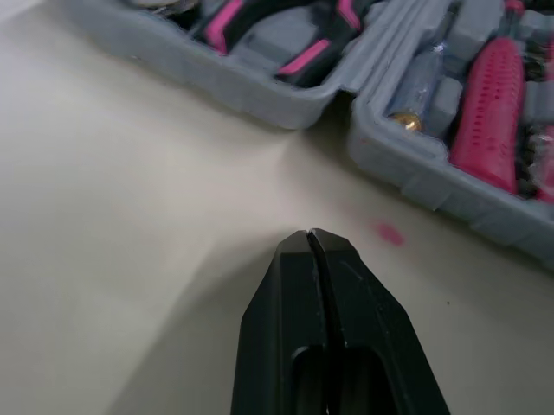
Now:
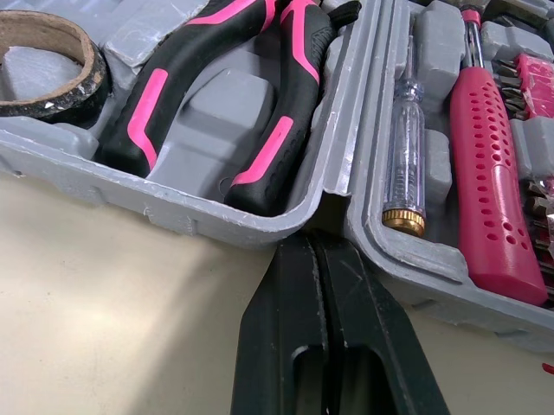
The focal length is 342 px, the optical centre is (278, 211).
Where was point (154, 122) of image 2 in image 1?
[228, 29]
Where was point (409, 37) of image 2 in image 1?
[447, 11]
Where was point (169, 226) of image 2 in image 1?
[225, 99]
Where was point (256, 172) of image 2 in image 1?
[293, 67]
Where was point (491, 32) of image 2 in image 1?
[529, 17]
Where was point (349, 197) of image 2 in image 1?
[359, 92]
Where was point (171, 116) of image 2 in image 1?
[241, 32]
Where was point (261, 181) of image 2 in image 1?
[296, 75]
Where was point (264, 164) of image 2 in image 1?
[300, 64]
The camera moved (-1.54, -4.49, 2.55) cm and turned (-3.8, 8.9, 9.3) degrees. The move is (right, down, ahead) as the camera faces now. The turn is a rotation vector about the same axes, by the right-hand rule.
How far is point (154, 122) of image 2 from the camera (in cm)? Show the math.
In image 1: (228, 29)
Lens distortion: small
With the camera's turn undone = (228, 29) rotated by (3.8, -8.9, -9.3) degrees = (135, 6)
Parallax in y = 6 − 122 = -116 px
Pixels from centre = 6 − 211 = -205 px
Depth = (focal length × move down − pixels from centre × move ahead) / parallax = (342 × (-4.49) − (-205) × 2.55) / (-116) = (-1535.58 − (-522.75)) / (-116) = -1012.83 / (-116) = 8.7 cm
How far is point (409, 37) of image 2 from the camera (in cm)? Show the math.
In image 1: (447, 11)
Lens distortion: small
With the camera's turn undone = (447, 11) rotated by (3.8, -8.9, -9.3) degrees = (356, -29)
Parallax in y = -29 − 37 = -66 px
Pixels from centre = -29 − 211 = -240 px
Depth = (focal length × move down − pixels from centre × move ahead) / parallax = (342 × (-4.49) − (-240) × 2.55) / (-66) = (-1535.58 − (-612)) / (-66) = -923.58 / (-66) = 14.0 cm
